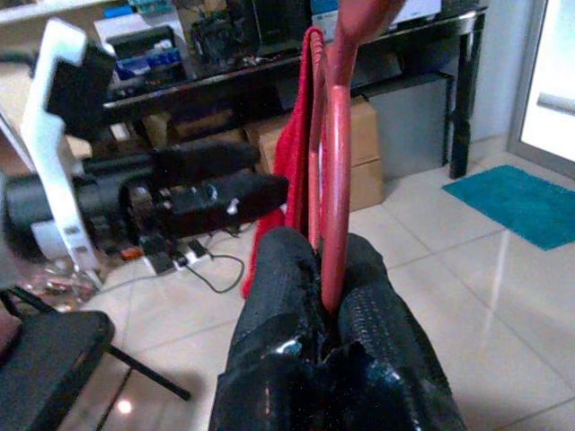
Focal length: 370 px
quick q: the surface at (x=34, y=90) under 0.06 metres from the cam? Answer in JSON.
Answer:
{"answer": false}
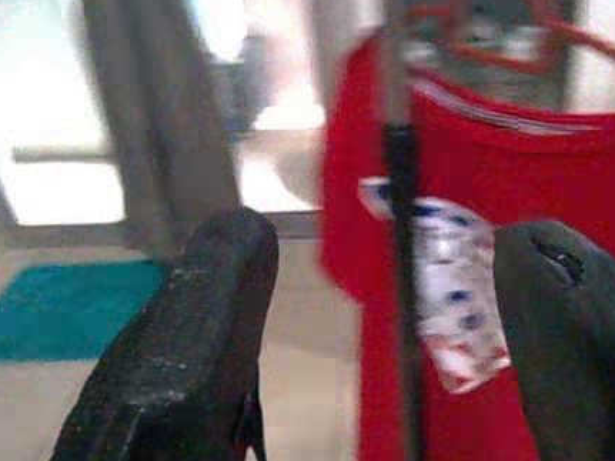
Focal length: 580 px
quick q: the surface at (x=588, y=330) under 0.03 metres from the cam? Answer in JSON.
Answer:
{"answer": false}
